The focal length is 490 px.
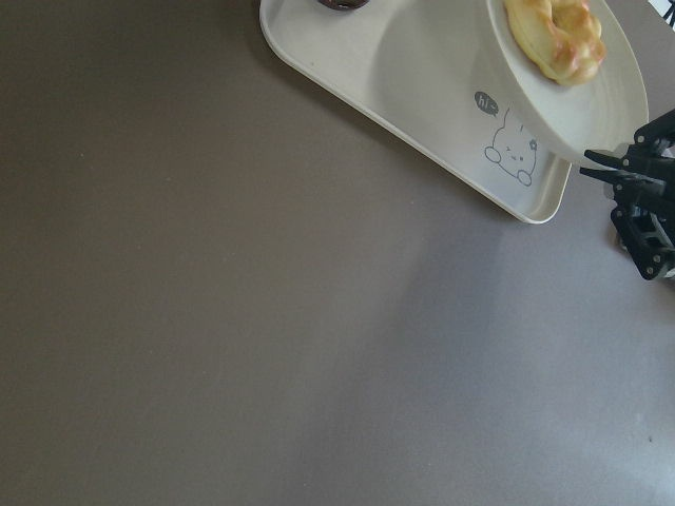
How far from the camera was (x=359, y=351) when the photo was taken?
359 mm

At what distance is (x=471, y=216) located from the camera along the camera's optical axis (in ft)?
1.355

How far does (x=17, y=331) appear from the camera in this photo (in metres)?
0.263

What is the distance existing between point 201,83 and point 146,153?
0.192 ft

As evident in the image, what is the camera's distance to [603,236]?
49.1 cm

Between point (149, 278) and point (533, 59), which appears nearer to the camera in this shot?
point (149, 278)

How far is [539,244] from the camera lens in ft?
1.474

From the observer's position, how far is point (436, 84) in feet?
1.308

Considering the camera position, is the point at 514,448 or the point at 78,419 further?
the point at 514,448

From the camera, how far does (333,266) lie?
1.155 feet

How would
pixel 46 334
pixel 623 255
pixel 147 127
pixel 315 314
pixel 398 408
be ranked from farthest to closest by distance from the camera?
pixel 623 255, pixel 398 408, pixel 315 314, pixel 147 127, pixel 46 334

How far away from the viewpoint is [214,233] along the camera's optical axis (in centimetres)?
31.4

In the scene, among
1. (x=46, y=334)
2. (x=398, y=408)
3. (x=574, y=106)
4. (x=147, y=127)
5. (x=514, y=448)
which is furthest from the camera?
(x=514, y=448)

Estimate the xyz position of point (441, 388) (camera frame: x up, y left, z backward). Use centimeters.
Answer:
(-10.6, -8.3, -39.3)

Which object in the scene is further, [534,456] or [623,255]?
[623,255]

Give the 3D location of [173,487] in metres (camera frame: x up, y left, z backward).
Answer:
(-0.141, 0.100, -0.297)

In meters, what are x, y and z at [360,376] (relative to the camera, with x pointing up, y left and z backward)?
(-0.089, -0.016, -0.359)

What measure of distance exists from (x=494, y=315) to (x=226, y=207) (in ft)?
0.803

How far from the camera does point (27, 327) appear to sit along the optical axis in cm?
26.6

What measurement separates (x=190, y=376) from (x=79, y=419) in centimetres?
6.3

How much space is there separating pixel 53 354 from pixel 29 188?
9.3 centimetres

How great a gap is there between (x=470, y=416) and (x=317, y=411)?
5.55 inches

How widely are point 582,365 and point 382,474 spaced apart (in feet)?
0.773
